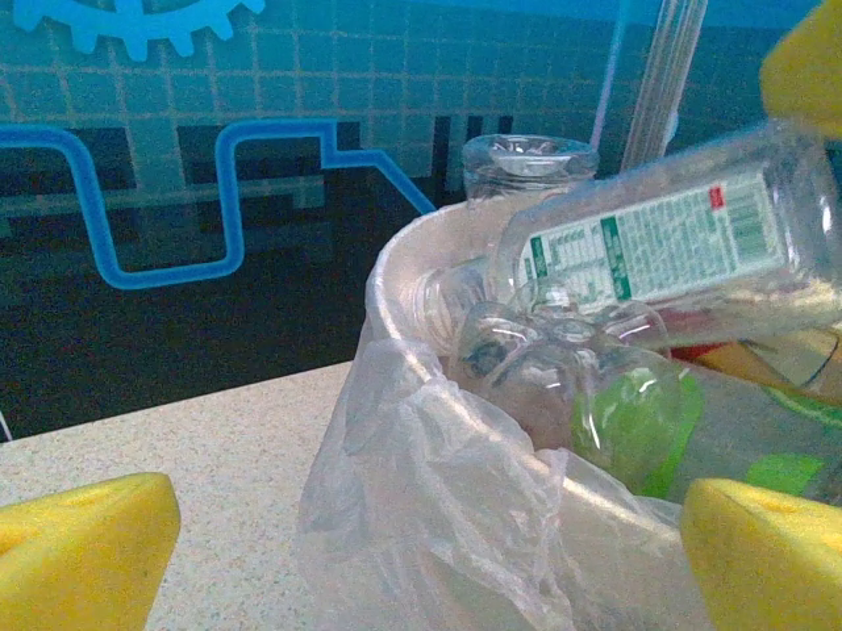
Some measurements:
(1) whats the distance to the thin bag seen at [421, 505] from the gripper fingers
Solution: Approximately 2.3 cm.
